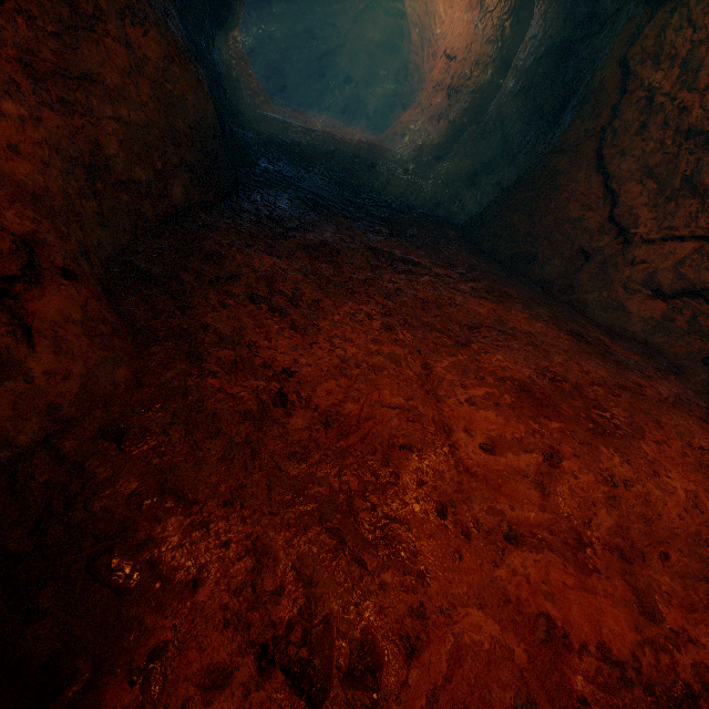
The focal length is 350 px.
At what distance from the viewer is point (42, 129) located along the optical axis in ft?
5.49

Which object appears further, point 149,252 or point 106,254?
point 149,252

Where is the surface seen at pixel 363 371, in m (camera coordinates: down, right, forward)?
(0.10, 0.06, 2.10)

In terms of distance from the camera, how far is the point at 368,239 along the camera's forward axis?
3854mm

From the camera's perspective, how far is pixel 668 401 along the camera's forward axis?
2.66m

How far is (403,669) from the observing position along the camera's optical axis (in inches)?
42.4

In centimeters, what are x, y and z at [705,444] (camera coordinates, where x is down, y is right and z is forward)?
(58, 225, 227)

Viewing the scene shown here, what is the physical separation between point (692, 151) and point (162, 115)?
500 cm

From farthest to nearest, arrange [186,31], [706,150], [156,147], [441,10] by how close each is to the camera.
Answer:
[441,10] > [186,31] > [706,150] > [156,147]

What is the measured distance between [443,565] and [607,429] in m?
1.51

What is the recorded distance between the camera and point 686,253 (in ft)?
11.5

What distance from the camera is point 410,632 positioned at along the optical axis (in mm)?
1146

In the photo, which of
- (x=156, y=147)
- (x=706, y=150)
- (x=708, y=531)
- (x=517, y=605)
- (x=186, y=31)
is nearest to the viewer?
(x=517, y=605)

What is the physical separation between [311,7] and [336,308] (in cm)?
1537

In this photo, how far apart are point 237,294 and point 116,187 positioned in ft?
3.20

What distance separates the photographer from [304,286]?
2.64m

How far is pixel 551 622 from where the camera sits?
4.27 ft

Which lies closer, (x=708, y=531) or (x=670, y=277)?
(x=708, y=531)

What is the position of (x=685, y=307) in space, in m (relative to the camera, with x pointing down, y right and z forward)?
(-0.46, 3.24, 3.47)

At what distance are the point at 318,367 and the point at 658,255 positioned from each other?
3877mm

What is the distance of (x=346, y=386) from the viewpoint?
6.45 ft

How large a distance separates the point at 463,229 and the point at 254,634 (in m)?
5.19

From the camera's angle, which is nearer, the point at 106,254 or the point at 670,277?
the point at 106,254
